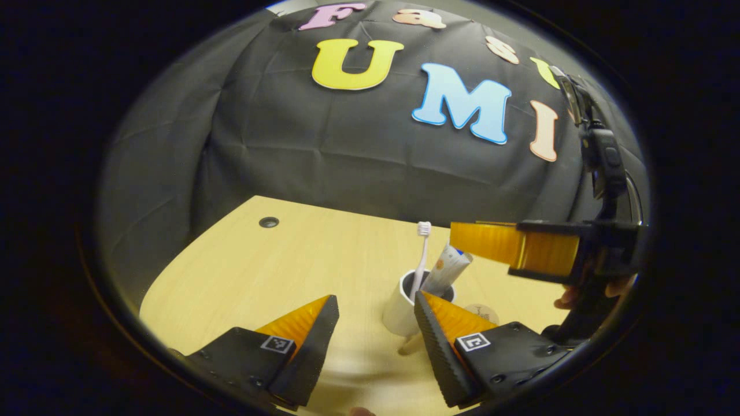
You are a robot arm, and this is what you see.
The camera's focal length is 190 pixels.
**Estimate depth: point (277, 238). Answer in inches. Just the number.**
16.6

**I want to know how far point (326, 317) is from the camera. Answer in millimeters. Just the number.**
110

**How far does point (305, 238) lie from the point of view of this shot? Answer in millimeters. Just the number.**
447

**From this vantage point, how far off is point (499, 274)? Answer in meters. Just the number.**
0.403

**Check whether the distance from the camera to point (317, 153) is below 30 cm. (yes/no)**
no

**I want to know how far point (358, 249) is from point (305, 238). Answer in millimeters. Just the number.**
138

